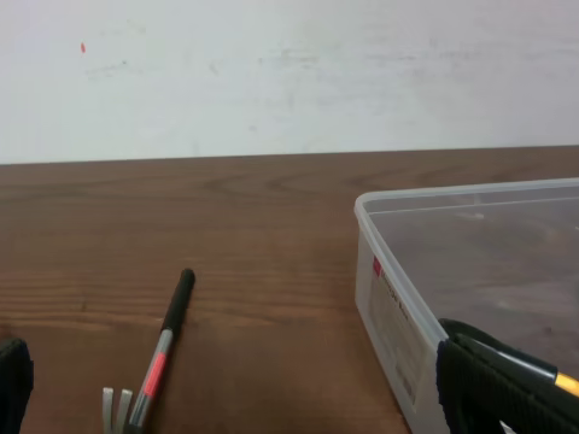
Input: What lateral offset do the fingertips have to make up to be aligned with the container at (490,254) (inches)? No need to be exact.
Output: Right by 9 inches.
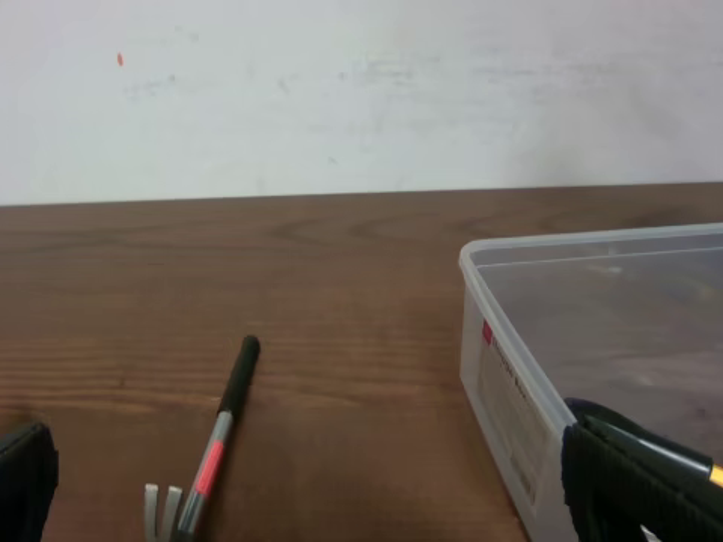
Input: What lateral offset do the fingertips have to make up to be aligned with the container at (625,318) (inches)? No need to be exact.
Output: Right by 9 inches.
